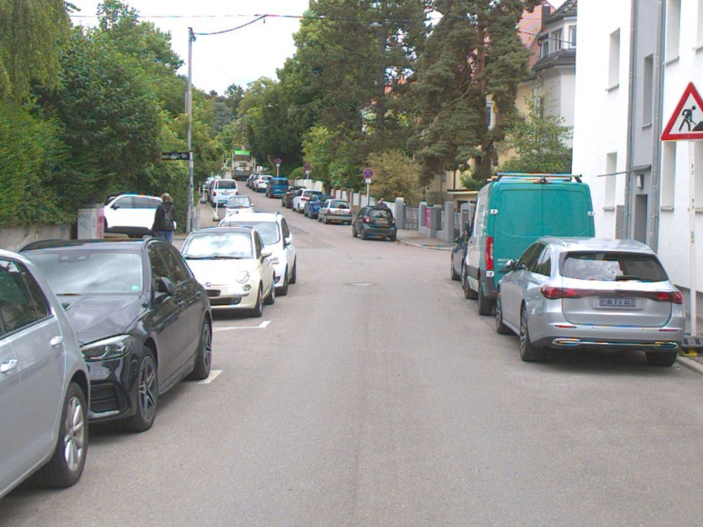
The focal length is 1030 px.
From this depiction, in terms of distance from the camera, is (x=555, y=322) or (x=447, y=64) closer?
(x=555, y=322)

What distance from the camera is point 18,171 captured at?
63.5 feet

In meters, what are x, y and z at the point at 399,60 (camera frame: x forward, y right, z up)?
(64.68, 3.01, 12.20)

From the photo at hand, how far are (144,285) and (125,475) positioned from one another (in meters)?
3.55

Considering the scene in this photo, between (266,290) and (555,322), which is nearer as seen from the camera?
(555,322)

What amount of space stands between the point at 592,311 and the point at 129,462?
618 centimetres

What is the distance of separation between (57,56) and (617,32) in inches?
499

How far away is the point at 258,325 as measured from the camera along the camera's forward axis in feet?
54.2

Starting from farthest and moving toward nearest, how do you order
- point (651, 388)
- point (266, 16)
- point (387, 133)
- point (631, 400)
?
point (387, 133) > point (266, 16) > point (651, 388) > point (631, 400)

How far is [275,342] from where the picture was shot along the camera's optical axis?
14.2 metres

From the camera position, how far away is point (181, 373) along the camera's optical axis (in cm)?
975

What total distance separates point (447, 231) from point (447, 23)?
364 inches

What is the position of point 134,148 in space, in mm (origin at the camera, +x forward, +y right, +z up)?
(25118, -5209, 2642)

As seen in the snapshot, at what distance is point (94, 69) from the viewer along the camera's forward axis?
22789mm

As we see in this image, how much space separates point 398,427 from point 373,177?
50802 mm

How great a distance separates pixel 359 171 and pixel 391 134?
3.26 metres

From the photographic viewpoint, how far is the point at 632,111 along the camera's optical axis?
22.0 metres

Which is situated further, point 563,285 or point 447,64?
point 447,64

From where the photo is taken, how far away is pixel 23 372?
17.9 ft

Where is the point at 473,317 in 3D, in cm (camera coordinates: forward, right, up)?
(1792, 213, -89)

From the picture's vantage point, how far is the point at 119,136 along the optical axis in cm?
2407

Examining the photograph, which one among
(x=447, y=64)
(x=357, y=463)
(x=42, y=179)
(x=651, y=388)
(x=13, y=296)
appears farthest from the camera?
(x=447, y=64)

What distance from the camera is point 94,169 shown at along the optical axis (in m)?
24.0
